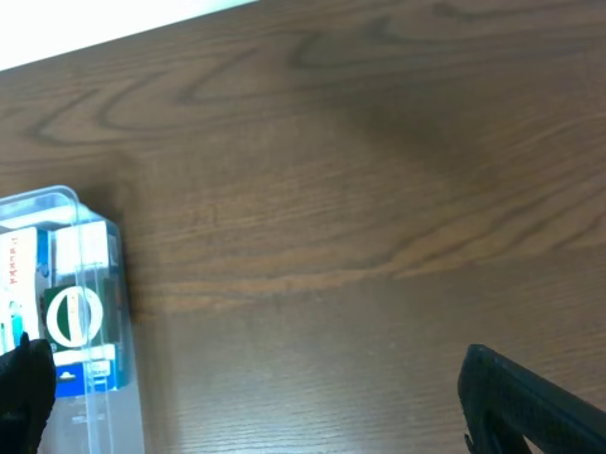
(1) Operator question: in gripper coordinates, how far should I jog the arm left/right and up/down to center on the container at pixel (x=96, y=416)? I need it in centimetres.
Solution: left 15.2 centimetres, then down 25.2 centimetres
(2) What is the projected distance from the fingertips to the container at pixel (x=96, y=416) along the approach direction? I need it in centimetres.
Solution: 20.1 centimetres
